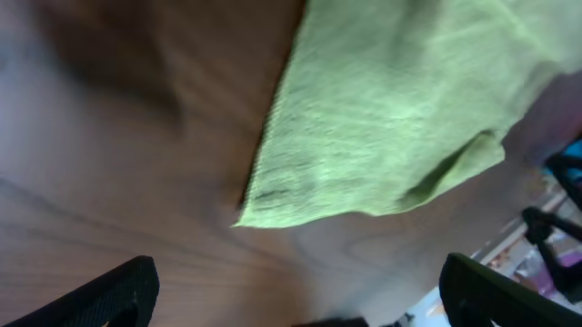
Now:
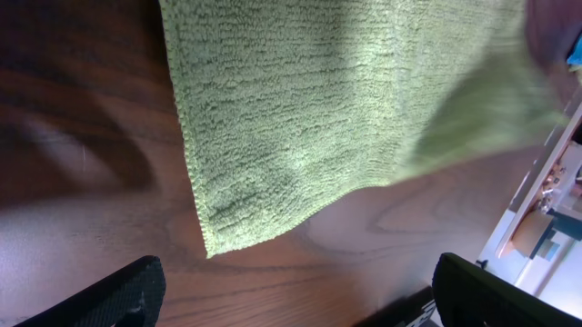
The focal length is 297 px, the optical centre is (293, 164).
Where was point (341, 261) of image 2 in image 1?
[311, 267]
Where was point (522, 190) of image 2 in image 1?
hidden
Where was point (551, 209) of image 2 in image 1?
hidden
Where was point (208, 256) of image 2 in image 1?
[235, 225]
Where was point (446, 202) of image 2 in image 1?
[408, 250]
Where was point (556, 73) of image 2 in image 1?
[532, 176]
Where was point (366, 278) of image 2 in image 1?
[322, 289]
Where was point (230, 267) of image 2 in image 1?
[237, 239]
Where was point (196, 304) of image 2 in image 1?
[199, 259]
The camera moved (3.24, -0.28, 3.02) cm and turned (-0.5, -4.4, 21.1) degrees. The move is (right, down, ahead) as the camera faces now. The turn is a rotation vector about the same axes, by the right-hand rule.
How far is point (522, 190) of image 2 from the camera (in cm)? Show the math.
Same point in image 1: hidden, so can't triangulate
Depth by eye ≈ 98.7 cm
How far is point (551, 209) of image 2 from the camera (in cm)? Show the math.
Same point in image 1: hidden, so can't triangulate
Depth by eye ≈ 113.0 cm
